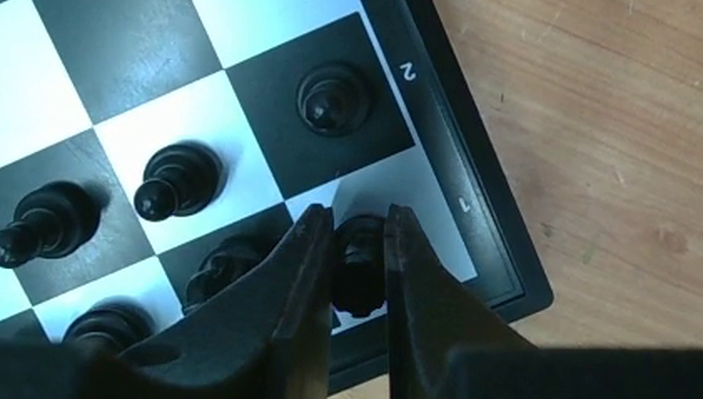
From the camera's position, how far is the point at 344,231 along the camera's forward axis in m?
0.157

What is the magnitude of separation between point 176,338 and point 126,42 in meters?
0.089

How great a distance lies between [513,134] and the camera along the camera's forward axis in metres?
0.169

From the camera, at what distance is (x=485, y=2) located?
16.2 cm

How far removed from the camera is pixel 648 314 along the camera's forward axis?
17.8 centimetres

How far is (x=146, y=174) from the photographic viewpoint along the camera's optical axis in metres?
0.156

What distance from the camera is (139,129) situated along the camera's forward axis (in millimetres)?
157

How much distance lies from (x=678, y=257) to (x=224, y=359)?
0.450 feet

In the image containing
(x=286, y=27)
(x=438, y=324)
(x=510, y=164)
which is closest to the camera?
(x=438, y=324)

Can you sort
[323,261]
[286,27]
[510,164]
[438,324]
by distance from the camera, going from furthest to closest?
[510,164]
[286,27]
[323,261]
[438,324]

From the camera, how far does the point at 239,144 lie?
0.157m

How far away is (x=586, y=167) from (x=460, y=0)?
5.0 centimetres

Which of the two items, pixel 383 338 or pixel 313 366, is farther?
pixel 383 338

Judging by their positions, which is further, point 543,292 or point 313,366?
point 543,292

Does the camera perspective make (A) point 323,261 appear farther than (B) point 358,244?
No

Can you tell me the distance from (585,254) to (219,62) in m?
0.098

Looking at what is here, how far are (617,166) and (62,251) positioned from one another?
0.418ft

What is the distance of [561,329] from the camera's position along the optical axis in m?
0.181

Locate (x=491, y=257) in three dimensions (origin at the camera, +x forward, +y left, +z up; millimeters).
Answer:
(161, -32, -13)

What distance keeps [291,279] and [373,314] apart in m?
0.066

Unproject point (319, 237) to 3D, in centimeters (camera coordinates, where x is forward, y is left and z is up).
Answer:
(12.3, 0.5, -0.6)

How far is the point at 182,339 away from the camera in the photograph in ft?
0.269

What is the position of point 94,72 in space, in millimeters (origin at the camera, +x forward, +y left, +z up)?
(155, 55, 27)
